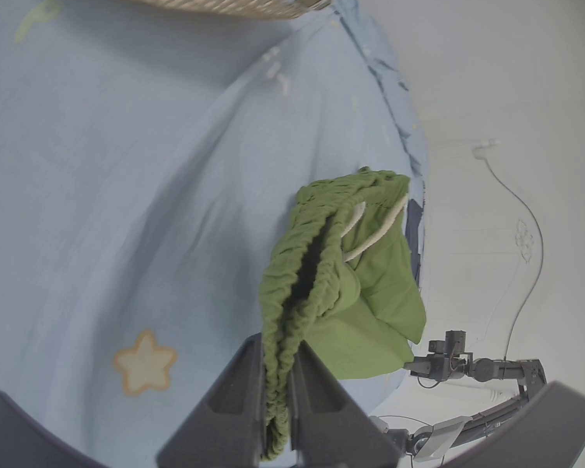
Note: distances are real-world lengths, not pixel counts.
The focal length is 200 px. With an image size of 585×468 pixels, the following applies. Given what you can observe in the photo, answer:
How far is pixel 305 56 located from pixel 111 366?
0.34 meters

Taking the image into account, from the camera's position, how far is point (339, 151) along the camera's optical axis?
245mm

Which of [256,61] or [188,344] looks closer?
[188,344]

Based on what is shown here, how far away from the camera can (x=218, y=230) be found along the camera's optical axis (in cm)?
11.5

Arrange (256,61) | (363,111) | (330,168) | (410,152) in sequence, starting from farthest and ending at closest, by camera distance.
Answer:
1. (410,152)
2. (363,111)
3. (330,168)
4. (256,61)

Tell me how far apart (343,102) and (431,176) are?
1.21 m

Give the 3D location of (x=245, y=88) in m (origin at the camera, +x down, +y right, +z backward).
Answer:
(-0.108, -0.033, -0.126)

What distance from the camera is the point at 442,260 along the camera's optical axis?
0.90 metres

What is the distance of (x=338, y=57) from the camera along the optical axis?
0.30 metres

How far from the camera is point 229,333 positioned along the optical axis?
0.12 meters

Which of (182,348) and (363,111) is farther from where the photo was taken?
(363,111)

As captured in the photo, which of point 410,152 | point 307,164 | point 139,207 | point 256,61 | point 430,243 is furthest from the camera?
point 430,243

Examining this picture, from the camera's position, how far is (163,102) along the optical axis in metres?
0.09

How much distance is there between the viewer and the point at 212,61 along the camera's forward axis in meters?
0.11

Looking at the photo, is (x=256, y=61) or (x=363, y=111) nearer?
(x=256, y=61)

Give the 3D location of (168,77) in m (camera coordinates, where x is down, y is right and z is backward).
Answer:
(-0.093, -0.072, -0.087)

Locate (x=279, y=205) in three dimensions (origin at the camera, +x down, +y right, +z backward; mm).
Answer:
(-22, -10, -156)

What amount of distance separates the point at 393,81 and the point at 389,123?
0.18 meters

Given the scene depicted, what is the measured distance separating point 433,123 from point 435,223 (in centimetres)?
104.9

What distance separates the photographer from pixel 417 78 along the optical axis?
45.86 inches

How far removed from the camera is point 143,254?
8.1cm

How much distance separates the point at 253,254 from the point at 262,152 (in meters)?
0.08

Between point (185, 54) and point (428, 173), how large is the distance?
4.837 feet
